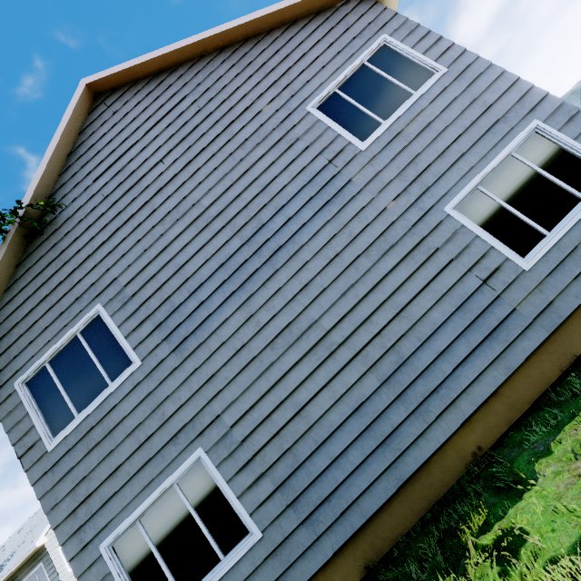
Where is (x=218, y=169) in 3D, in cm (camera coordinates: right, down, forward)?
(-131, -220, 526)

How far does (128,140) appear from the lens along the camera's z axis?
5793 millimetres

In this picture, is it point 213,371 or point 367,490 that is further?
point 213,371

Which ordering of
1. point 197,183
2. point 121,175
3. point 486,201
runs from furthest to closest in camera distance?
point 121,175
point 197,183
point 486,201

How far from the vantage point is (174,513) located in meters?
4.12

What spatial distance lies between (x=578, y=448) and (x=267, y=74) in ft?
23.0

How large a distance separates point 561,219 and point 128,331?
677cm

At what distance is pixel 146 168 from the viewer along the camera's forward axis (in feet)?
18.2

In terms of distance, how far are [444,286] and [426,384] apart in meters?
1.38

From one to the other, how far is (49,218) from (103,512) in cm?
526

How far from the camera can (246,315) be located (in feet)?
14.9

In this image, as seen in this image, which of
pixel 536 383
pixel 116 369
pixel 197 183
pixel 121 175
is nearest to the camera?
pixel 536 383

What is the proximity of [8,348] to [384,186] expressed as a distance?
7090 mm

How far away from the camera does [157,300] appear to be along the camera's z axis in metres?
4.87

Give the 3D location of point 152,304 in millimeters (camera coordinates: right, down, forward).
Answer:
(-2323, 236, 4875)

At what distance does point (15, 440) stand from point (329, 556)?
518 centimetres

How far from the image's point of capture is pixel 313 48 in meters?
5.50

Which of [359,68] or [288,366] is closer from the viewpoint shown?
[288,366]

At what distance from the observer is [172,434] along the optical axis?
4.32 metres

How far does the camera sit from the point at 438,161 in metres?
4.55

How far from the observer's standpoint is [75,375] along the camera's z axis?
16.0ft

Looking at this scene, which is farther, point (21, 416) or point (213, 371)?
point (21, 416)

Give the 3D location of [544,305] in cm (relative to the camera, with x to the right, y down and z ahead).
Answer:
(335, 20, 383)
